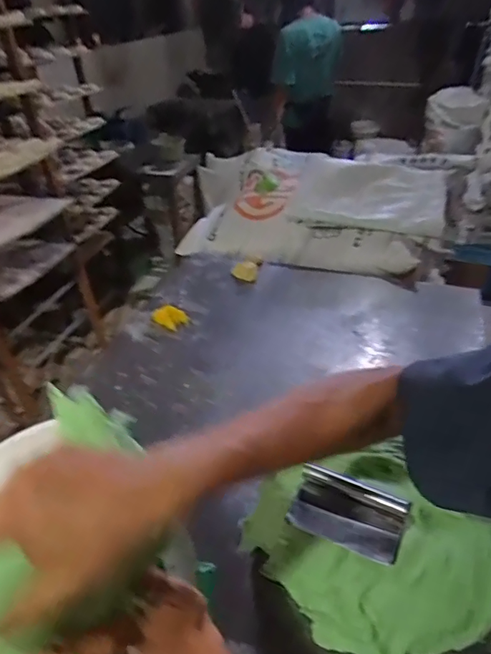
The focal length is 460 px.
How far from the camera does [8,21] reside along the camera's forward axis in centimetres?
128.7

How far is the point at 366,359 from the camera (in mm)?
1101

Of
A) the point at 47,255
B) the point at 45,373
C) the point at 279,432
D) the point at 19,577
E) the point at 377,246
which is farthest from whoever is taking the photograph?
the point at 45,373

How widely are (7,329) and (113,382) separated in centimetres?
187.9

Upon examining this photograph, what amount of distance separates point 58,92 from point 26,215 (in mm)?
576

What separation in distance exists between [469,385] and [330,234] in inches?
49.36

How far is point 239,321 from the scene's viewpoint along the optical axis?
3.967ft

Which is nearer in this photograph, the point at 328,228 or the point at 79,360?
the point at 328,228

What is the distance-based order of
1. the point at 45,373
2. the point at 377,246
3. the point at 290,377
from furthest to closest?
the point at 45,373 > the point at 377,246 > the point at 290,377

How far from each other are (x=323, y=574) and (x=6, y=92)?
150.2 cm

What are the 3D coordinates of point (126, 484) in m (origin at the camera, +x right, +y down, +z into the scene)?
(-0.075, 0.099, 0.291)

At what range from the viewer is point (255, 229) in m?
1.49

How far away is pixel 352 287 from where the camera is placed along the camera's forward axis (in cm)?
131.7

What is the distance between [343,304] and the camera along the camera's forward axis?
1.26m

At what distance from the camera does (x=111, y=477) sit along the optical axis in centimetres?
29.2

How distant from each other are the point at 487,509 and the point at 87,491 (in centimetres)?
28.9

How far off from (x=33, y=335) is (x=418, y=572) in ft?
7.18

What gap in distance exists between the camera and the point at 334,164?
1638 millimetres

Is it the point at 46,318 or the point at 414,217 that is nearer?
the point at 414,217

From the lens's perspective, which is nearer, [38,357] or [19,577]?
[19,577]

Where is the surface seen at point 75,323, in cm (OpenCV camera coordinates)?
(-83.1, -1.9, 226.7)

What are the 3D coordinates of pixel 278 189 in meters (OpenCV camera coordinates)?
(0.113, -0.467, 1.581)

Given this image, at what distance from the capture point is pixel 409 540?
62.2 centimetres
